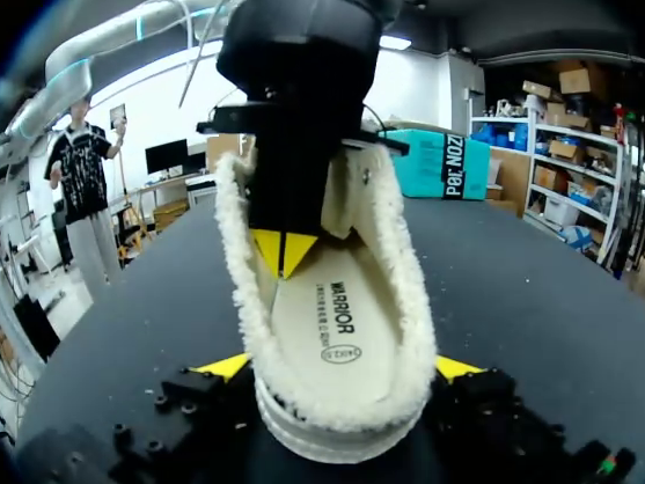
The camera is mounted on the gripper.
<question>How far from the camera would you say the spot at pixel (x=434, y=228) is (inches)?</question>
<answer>12.2 in</answer>
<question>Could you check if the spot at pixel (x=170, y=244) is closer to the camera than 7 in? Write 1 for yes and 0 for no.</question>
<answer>0</answer>
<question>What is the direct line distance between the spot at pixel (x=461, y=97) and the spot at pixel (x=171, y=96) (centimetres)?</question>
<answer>429.2 cm</answer>
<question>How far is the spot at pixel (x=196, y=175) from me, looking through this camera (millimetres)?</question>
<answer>2551 mm</answer>
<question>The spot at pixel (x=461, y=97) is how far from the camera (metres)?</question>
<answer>2.947 m</answer>
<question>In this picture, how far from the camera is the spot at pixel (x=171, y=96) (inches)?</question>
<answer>95.5 in</answer>
